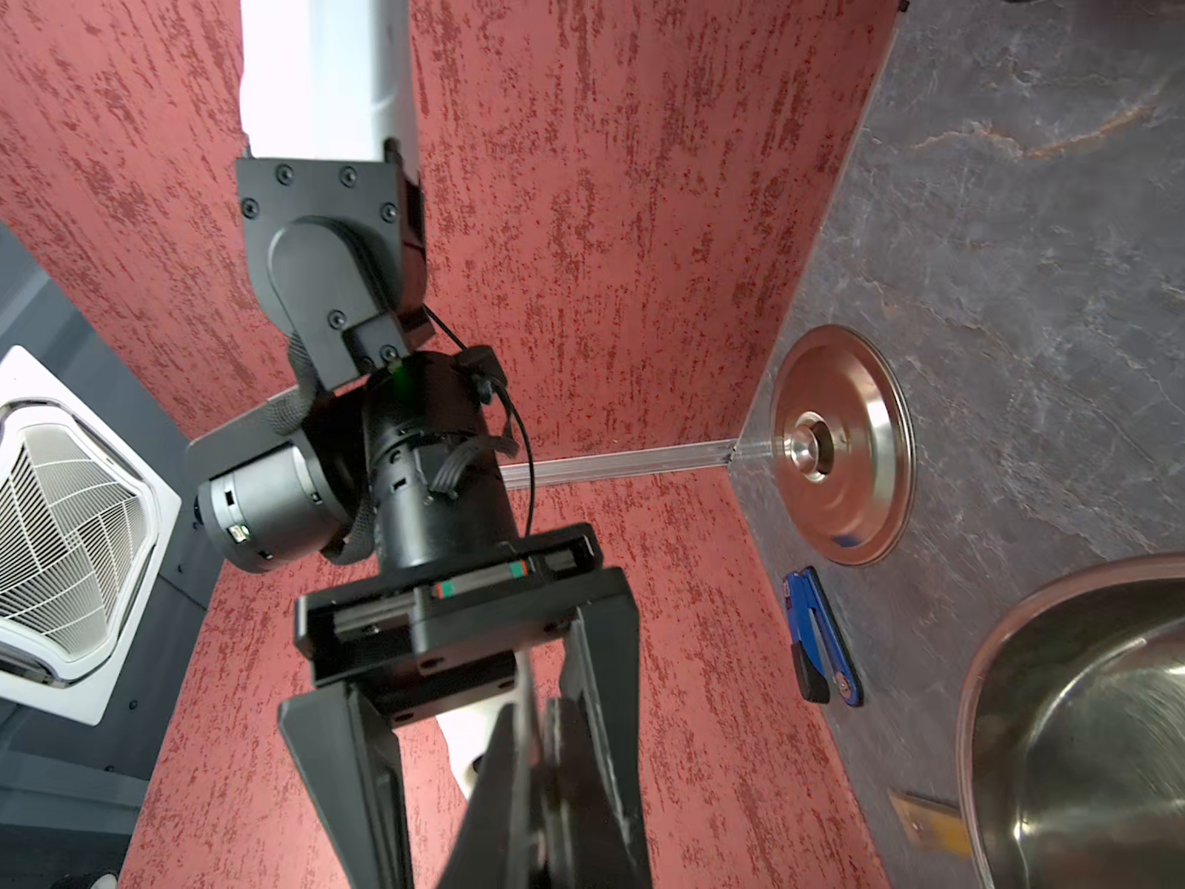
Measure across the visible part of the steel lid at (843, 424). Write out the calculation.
Real span ≈ 25.7 cm
Edge pixels: (843, 327), (843, 564)
Span in the image = 564 - 327 = 237 px
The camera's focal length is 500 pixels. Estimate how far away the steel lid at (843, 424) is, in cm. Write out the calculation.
Distance from the camera = focal length × real span / span in the image = 500 × 25.7 / 237 = 54.2 cm
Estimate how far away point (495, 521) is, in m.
0.179
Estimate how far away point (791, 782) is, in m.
0.658
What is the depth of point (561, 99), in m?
0.529
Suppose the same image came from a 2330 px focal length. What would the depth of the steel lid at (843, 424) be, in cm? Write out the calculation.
Distance from the camera = focal length × real span / span in the image = 2330 × 25.7 / 237 = 252.7 cm
